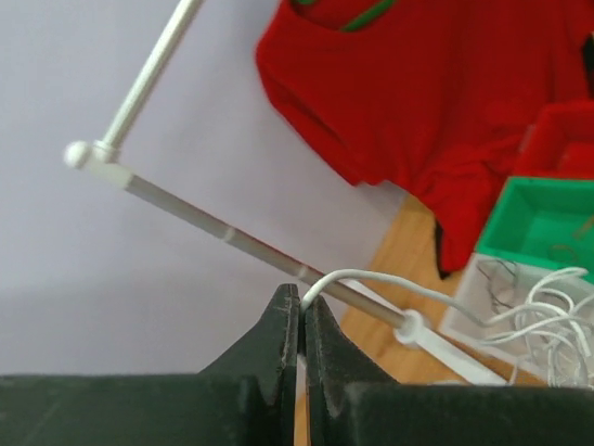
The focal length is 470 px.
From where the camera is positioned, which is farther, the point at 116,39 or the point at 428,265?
the point at 428,265

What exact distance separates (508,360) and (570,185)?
0.233m

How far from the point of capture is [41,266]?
0.649 meters

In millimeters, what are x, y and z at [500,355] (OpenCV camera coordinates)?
(241, 157, 543)

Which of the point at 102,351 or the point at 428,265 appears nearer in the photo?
the point at 102,351

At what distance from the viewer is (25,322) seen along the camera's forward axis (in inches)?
25.58

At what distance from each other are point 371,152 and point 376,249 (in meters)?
0.212

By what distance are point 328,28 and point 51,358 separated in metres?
0.610

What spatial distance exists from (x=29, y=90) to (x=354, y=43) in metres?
0.434

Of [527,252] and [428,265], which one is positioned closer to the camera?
[527,252]

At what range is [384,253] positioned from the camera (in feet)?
2.935

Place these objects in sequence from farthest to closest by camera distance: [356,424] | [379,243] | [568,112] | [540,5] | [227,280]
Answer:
[379,243] > [227,280] > [568,112] > [540,5] > [356,424]

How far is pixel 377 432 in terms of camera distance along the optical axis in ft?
0.104

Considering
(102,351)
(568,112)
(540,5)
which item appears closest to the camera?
(540,5)

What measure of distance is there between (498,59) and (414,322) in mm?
401

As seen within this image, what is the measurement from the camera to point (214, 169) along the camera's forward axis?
74.0cm

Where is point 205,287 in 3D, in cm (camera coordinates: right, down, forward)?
(-14.9, 10.5, 76.5)

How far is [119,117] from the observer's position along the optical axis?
1.565 feet

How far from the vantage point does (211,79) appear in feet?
2.351

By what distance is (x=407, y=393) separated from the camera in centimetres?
3.4

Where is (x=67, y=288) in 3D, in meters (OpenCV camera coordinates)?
(-0.328, 0.093, 0.668)

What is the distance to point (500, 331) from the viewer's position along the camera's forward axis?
0.636 m

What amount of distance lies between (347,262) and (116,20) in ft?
1.795
